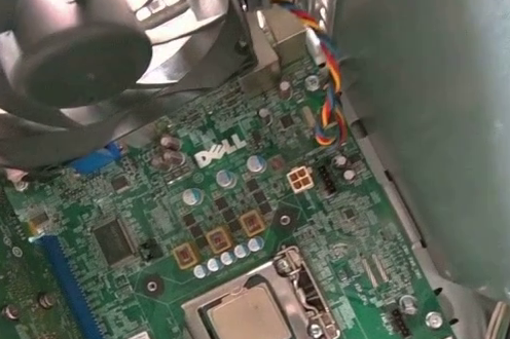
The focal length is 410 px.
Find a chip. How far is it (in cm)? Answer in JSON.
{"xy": [111, 235], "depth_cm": 20.6}
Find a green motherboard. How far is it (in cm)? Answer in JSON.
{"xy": [223, 214], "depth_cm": 20.6}
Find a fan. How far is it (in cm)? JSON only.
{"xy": [61, 71], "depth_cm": 10.2}
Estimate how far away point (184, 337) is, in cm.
20.5
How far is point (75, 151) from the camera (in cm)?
15.1
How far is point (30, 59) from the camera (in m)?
0.094
